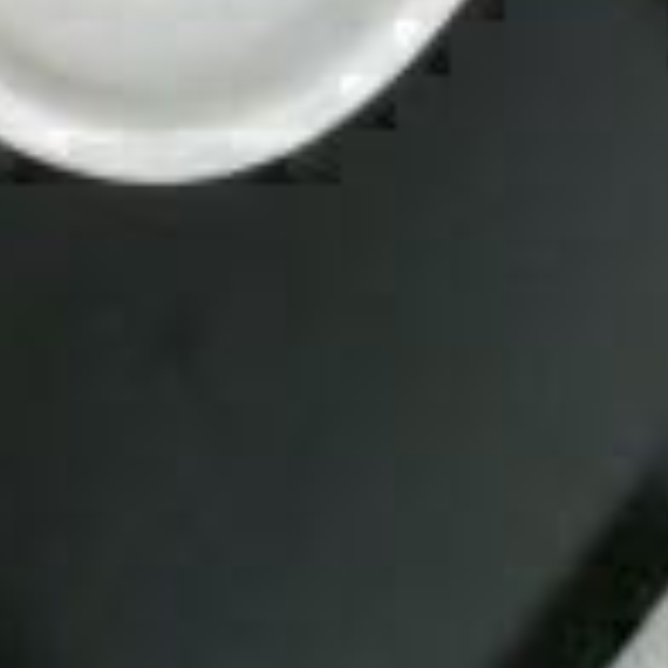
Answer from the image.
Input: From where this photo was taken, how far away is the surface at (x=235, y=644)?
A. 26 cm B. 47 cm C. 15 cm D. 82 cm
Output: A
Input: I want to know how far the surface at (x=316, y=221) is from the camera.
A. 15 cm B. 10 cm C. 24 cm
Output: C
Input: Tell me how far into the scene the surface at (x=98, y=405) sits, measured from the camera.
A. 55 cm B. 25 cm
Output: B
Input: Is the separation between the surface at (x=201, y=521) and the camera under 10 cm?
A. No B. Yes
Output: A
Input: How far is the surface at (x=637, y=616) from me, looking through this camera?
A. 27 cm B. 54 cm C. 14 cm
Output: A
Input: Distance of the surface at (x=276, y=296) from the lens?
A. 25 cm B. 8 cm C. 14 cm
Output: A
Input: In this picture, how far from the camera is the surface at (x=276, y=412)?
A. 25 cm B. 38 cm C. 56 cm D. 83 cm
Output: A
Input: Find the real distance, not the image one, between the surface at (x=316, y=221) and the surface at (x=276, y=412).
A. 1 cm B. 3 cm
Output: B
